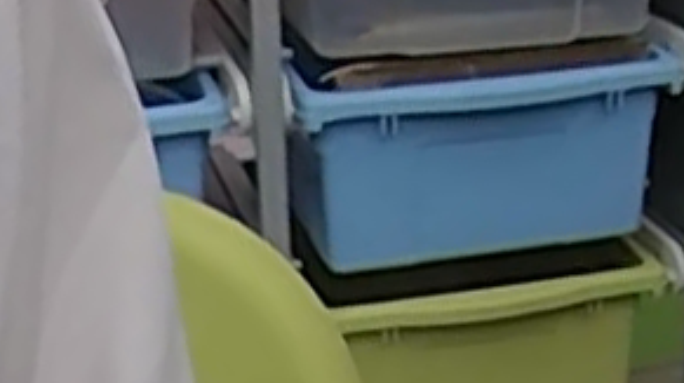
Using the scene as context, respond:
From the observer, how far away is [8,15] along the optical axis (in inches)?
9.66

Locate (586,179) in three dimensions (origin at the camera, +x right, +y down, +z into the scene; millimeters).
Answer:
(188, -9, 1077)

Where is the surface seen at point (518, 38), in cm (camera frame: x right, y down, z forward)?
(12.8, -11.0, 101.4)

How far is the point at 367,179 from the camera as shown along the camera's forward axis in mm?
1014

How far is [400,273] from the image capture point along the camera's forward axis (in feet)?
3.511

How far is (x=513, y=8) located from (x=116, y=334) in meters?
0.749

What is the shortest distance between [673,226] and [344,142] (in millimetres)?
292

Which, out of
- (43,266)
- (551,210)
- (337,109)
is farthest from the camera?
(551,210)

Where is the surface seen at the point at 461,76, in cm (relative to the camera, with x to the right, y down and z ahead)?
(8.6, -8.3, 100.7)

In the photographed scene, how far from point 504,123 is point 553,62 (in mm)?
57

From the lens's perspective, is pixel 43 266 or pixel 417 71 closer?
pixel 43 266

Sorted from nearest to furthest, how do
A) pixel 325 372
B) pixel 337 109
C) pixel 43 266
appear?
pixel 43 266
pixel 325 372
pixel 337 109

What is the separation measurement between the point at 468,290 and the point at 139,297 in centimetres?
83.1

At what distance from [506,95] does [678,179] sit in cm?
17.0

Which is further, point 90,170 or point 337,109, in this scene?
point 337,109

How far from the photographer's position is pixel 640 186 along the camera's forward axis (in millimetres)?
1098

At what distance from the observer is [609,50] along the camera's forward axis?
1.019 meters

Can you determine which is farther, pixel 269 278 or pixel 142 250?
pixel 269 278

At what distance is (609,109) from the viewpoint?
102.1 centimetres

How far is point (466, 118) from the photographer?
1021mm

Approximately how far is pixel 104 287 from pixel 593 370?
0.909 m

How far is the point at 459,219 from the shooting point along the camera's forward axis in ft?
3.480

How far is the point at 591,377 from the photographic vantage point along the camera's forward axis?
115.3 centimetres
